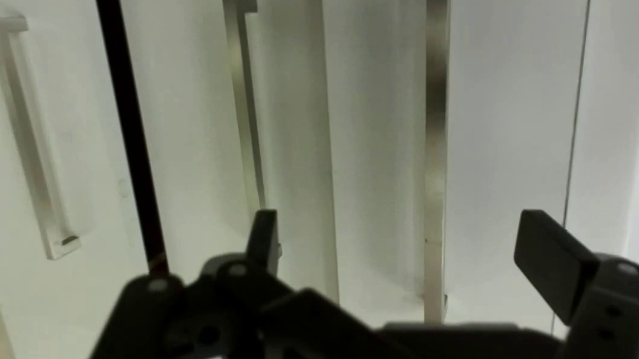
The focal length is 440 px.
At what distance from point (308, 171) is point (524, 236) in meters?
0.255

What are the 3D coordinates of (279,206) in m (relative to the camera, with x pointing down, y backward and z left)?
(0.026, -0.424, 0.038)

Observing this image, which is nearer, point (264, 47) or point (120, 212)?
point (264, 47)

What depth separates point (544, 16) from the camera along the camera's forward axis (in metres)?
0.268

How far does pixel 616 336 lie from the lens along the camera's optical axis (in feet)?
0.279

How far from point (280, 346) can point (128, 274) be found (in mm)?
487

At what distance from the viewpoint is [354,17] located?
31.1cm

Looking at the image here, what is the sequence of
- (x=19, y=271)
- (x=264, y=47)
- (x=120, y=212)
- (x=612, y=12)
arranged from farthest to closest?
(x=19, y=271) → (x=120, y=212) → (x=264, y=47) → (x=612, y=12)

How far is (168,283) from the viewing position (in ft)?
0.353

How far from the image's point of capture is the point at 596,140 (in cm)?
27.8

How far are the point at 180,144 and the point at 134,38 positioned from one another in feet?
0.379

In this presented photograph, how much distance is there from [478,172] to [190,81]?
0.280 m

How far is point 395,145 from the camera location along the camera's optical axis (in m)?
0.324

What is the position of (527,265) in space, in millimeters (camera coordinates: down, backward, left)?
(29, -153, -71)

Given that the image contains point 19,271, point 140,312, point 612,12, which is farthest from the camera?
point 19,271

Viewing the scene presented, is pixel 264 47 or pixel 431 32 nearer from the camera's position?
pixel 431 32

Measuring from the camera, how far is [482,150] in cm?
30.3

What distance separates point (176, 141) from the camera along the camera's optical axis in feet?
1.519

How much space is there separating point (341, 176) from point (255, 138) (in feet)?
0.316

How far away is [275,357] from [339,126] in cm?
25.5

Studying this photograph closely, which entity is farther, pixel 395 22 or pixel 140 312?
pixel 395 22

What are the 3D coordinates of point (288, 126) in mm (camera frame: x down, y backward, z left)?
(-47, -391, 28)

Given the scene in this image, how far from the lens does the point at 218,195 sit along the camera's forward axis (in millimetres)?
454
